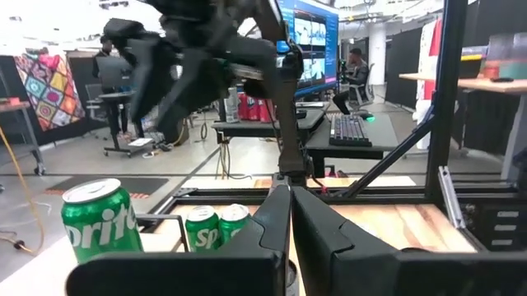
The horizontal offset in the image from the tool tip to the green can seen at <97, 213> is 0.188 meters left.
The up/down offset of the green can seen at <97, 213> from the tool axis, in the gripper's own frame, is 0.102 meters down.
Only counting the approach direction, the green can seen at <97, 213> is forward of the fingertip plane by 0.142 meters.
